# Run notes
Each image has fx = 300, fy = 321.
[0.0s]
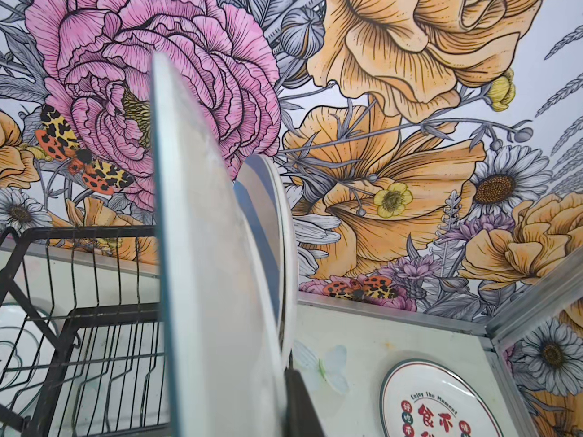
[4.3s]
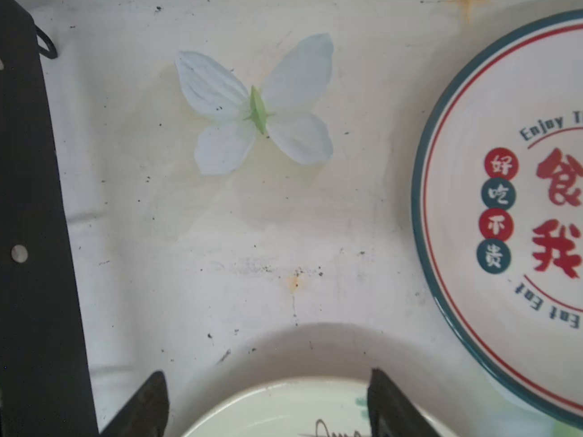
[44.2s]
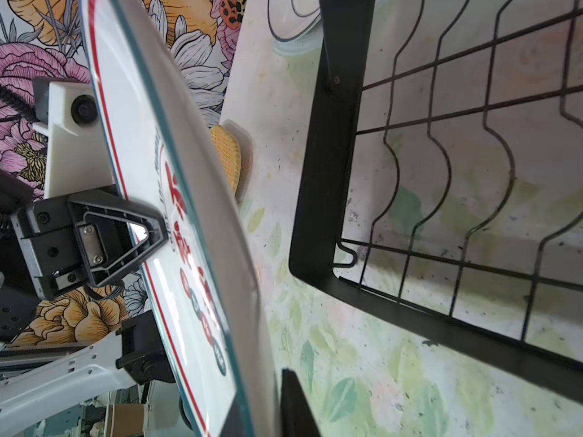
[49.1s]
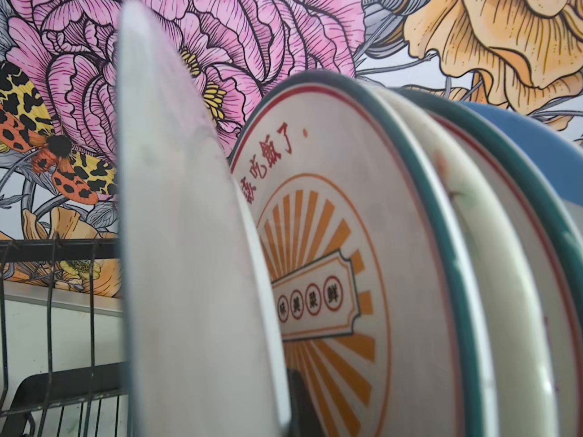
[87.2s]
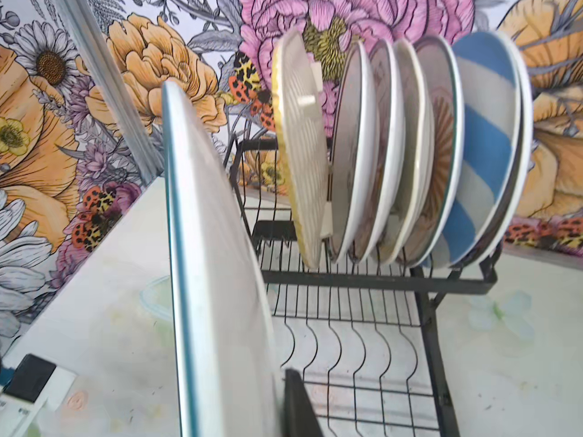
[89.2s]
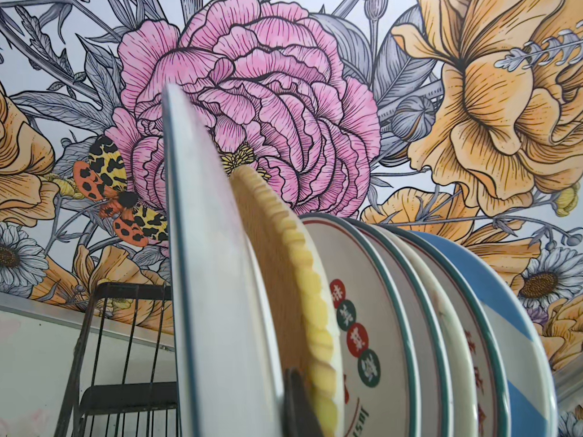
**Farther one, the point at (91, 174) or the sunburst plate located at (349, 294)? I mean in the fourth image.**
point at (91, 174)

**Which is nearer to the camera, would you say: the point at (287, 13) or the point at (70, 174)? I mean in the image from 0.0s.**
point at (287, 13)

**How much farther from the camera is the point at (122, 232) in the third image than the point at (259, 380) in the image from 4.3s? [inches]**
1.5

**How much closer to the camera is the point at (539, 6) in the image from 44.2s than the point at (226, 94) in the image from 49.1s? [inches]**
4.5

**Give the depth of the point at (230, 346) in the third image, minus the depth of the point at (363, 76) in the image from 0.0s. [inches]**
-12.7

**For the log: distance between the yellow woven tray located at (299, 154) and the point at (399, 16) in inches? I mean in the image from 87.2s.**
12.3

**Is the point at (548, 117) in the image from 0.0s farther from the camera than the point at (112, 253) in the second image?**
yes

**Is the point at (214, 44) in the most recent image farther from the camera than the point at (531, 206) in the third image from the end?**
yes

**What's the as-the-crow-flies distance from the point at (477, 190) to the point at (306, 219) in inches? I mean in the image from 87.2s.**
5.0

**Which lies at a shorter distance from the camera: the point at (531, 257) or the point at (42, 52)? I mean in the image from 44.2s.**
point at (531, 257)

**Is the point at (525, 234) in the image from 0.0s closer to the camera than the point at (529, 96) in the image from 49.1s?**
no

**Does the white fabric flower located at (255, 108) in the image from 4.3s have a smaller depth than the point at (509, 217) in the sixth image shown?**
yes

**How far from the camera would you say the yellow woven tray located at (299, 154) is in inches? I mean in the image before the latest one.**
9.0

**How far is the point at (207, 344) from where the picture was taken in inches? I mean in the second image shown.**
7.0

